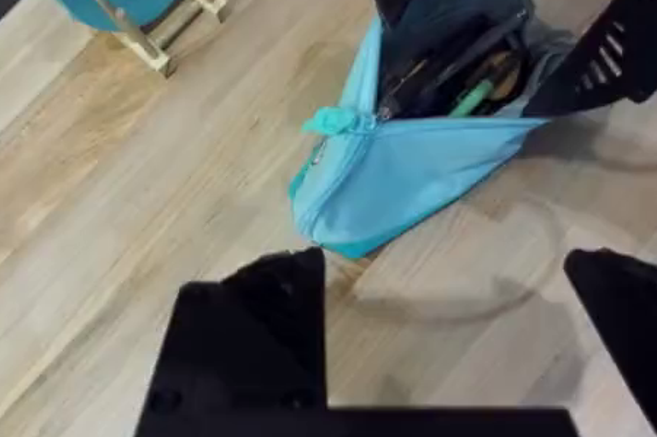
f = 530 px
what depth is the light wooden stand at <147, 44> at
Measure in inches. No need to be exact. 17 in
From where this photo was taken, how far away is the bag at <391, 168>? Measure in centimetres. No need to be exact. 33 cm
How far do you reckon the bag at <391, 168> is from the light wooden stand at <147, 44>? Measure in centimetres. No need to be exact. 23 cm
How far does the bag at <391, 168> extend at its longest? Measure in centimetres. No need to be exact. 22 cm
